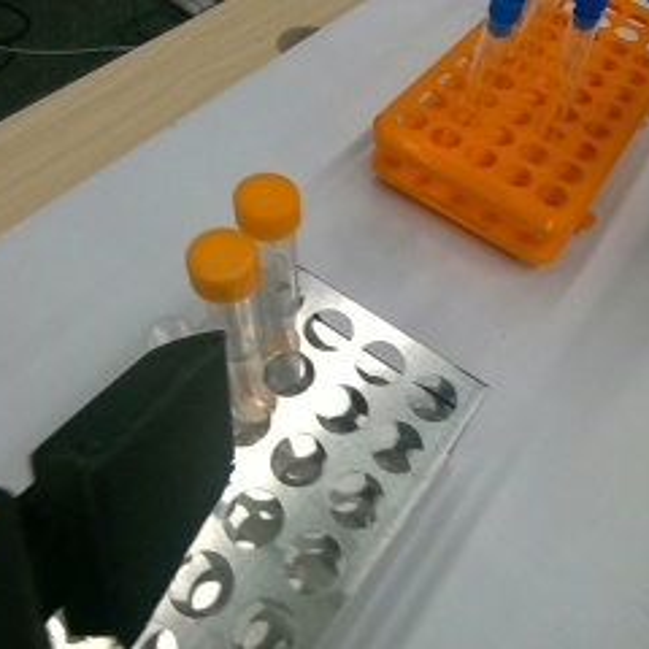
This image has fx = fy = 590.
Quick one: is the orange cap at (x=266, y=196) under 4.5 cm wide? (yes/no)
yes
What's the depth to the orange-capped tube at (x=223, y=260)?
17.0 cm
